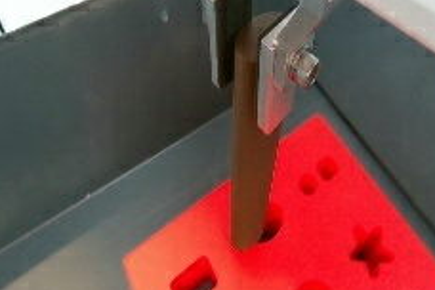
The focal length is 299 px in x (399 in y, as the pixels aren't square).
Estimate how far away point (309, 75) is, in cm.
11.4
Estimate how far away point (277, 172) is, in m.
0.298
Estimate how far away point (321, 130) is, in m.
0.320
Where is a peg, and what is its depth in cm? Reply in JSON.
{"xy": [251, 155], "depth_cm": 17.7}
